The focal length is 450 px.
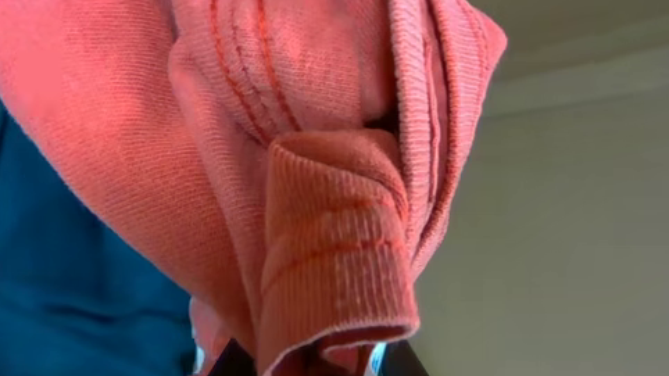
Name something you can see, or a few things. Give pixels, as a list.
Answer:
- red shirt (301, 125)

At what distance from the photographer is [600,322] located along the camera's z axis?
35.3cm

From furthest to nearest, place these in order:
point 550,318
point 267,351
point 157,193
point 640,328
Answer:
point 550,318 > point 640,328 > point 157,193 > point 267,351

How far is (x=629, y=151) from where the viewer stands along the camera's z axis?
35.4 centimetres

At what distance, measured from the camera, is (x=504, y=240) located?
0.398m

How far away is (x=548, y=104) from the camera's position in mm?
382

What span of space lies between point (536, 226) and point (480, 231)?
47 millimetres

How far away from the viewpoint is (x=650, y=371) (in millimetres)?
332

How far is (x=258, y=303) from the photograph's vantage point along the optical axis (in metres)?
0.074

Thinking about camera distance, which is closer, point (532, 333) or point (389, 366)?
point (389, 366)

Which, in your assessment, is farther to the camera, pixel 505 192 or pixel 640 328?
pixel 505 192

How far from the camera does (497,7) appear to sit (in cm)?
30.4

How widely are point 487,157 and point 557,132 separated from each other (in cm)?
6.0

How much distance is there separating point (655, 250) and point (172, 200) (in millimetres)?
370

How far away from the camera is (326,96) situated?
78mm

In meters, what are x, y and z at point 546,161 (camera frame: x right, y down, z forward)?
(0.179, -0.023, 0.383)

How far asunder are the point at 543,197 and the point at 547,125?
62 mm

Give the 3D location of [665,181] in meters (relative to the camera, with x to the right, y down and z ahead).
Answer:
(0.247, -0.005, 0.340)
